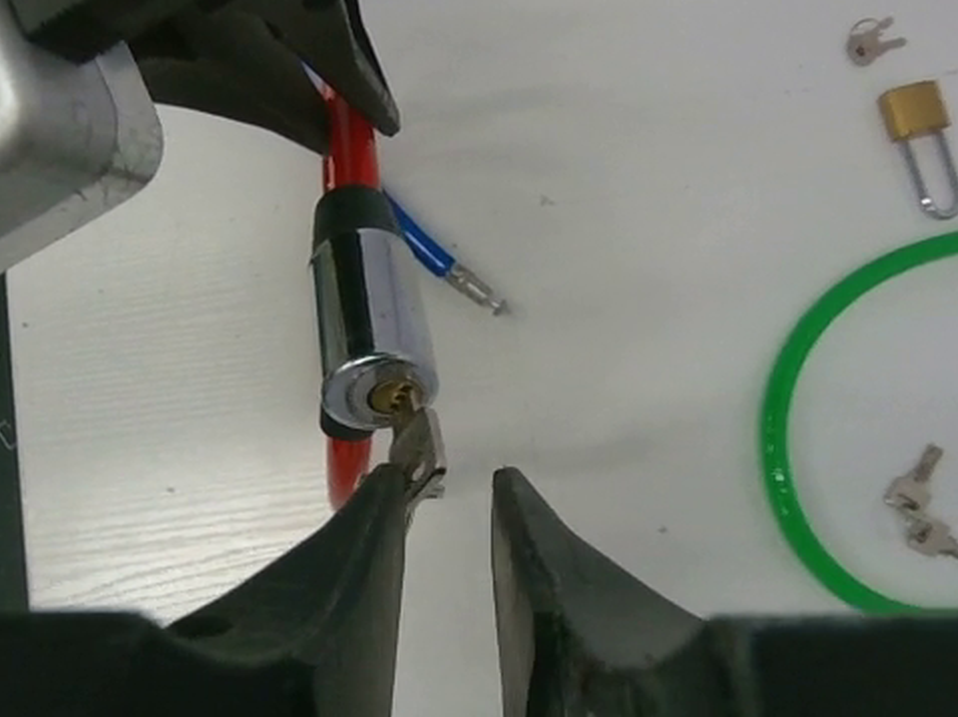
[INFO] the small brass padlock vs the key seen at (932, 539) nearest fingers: the key
